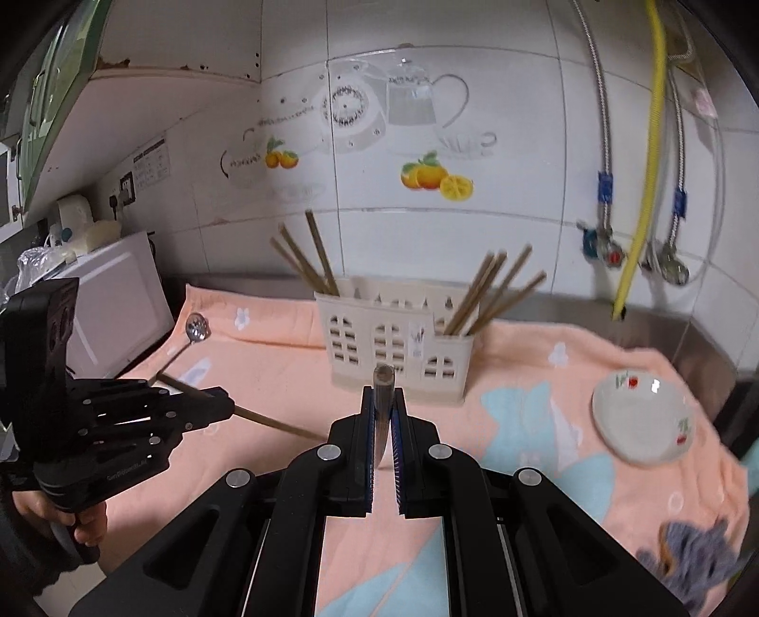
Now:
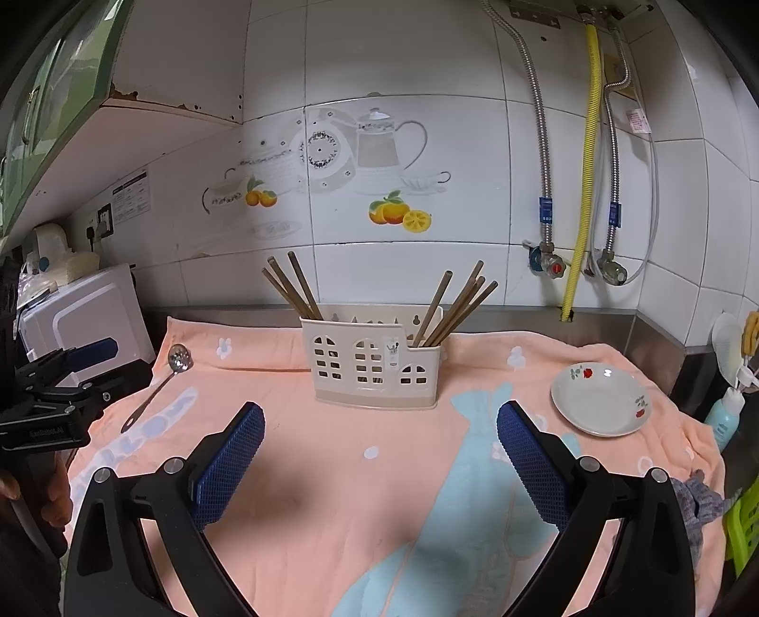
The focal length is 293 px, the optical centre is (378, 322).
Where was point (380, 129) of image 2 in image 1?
[413, 83]
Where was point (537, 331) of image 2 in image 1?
[584, 326]
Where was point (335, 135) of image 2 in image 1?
[362, 90]
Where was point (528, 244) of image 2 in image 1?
[583, 225]
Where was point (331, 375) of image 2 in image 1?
[347, 359]
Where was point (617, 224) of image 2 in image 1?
[682, 215]
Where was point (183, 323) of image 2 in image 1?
[201, 291]
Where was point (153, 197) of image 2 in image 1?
[172, 162]
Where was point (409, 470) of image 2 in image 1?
hidden
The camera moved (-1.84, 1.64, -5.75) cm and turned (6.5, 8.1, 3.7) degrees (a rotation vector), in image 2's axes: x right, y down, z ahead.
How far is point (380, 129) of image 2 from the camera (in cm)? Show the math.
In image 1: (413, 83)
Lens distortion: too large to triangulate
Depth by eye ≈ 38.6 cm
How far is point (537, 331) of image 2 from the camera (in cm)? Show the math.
In image 1: (584, 326)
Lens distortion: too large to triangulate
Depth by eye ≈ 46.1 cm
